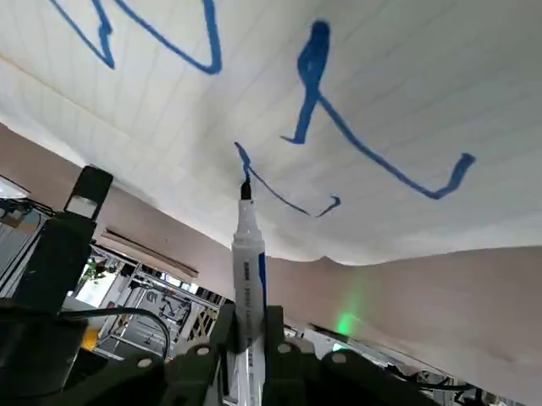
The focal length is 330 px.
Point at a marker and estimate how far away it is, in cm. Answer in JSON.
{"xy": [247, 247], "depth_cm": 13.2}
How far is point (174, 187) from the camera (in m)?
0.198
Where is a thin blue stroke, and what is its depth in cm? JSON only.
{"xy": [311, 61], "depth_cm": 7.2}
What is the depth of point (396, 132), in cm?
8.2
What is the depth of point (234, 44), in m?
0.076
